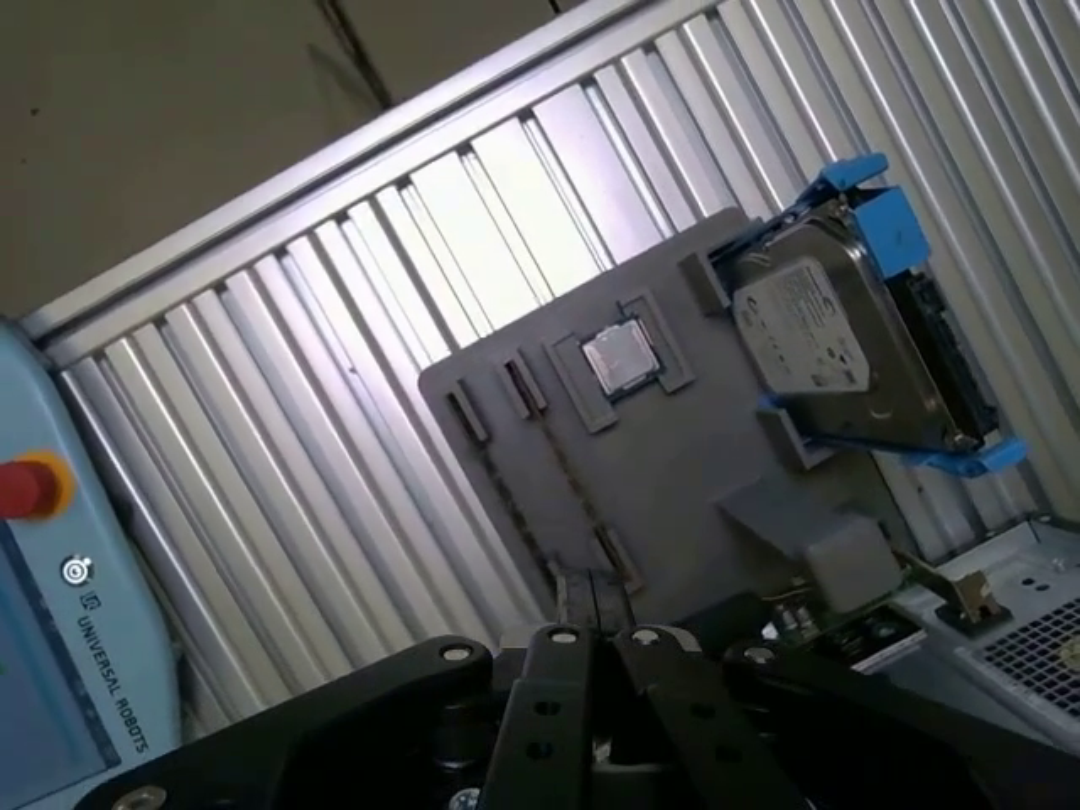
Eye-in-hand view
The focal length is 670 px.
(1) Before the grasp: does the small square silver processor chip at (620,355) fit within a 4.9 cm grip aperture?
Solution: Yes
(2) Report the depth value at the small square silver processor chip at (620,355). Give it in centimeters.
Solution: Depth: 35.9 cm.
